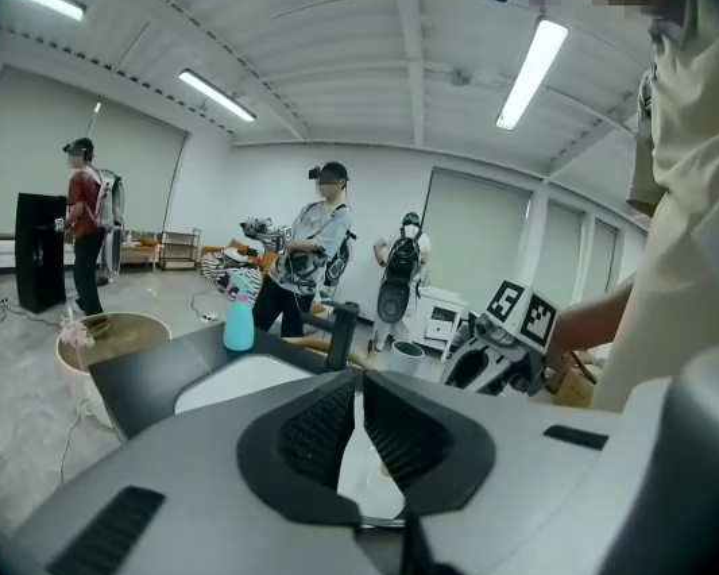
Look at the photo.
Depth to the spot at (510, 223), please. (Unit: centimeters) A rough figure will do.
254 cm.
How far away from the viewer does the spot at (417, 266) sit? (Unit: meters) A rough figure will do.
2.08 m.
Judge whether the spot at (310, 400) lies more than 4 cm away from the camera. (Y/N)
Y.
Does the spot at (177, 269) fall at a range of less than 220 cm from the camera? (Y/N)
N.
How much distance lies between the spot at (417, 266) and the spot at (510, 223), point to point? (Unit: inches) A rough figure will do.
73 in.
